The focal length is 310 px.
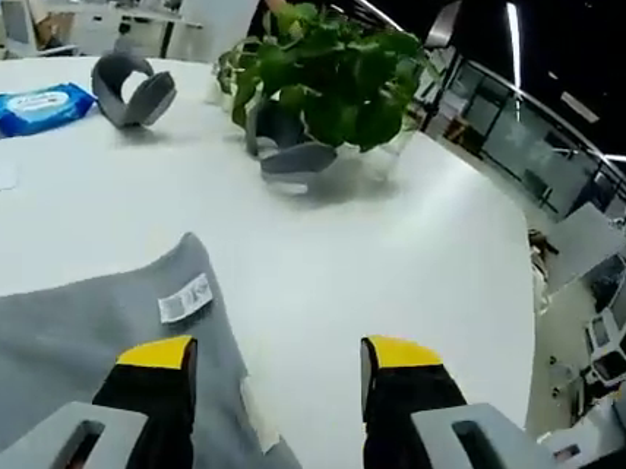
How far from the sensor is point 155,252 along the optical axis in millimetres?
260

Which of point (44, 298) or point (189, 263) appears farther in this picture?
point (189, 263)

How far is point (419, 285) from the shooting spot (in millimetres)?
394

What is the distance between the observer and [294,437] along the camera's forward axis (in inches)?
7.28

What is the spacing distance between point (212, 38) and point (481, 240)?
2.898m

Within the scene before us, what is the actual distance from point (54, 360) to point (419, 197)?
681mm

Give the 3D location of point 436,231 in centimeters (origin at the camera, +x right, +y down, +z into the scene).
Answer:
(23.4, -0.1, 55.6)

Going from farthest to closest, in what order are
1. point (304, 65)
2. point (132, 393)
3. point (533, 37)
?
point (533, 37) > point (304, 65) > point (132, 393)

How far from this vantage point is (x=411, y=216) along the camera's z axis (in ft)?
1.831

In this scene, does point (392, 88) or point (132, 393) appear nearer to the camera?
point (132, 393)

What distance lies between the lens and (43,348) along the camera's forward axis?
14.1cm

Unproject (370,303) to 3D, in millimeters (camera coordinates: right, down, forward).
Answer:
(63, 76, 331)

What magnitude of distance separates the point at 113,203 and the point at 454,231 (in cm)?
59.3

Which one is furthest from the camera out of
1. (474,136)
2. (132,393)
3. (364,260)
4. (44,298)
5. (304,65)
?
(474,136)

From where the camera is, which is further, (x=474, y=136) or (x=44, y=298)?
(x=474, y=136)

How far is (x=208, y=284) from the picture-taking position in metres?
0.258

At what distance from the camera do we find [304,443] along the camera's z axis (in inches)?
7.22

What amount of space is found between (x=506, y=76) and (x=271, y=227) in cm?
606.8

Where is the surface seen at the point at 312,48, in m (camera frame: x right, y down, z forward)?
(0.003, -0.288, 0.423)

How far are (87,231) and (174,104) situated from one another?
0.407 m

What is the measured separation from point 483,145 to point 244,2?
524.6 centimetres

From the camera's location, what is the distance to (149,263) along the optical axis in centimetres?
24.7

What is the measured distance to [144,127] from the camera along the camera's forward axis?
0.419 meters
